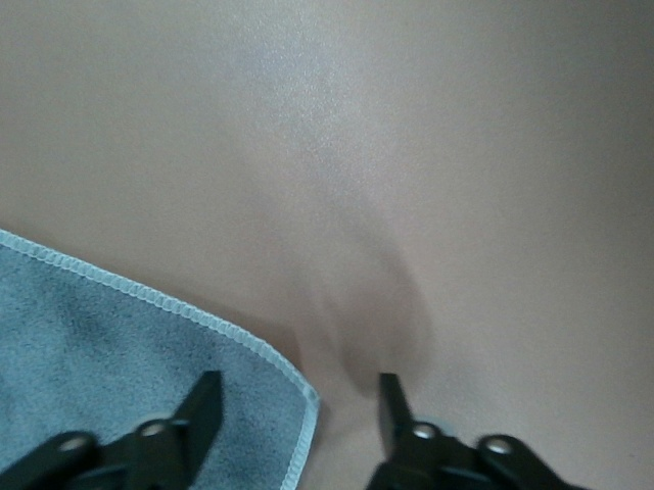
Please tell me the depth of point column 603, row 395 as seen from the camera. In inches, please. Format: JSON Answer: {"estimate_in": 6.3}
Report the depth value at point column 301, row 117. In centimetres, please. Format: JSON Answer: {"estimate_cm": 16.5}
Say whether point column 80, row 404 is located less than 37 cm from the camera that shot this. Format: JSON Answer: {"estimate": true}
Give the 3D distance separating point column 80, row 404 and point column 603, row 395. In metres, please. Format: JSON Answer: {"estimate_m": 0.214}
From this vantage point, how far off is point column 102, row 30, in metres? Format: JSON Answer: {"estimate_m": 0.168}
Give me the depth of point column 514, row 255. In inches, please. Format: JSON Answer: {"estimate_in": 6.4}
